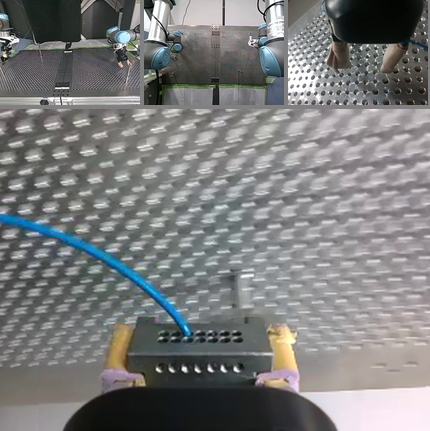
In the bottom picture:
depth to the small upright post @ x=239, y=289 = 34 cm
depth at point x=42, y=179 = 29 cm
point x=199, y=352 depth from viewpoint = 11 cm
range to point x=304, y=363 = 41 cm
range to point x=137, y=147 = 28 cm
sensor-to-point x=97, y=382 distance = 42 cm
point x=309, y=215 depth value = 31 cm
point x=383, y=342 depth estimate = 39 cm
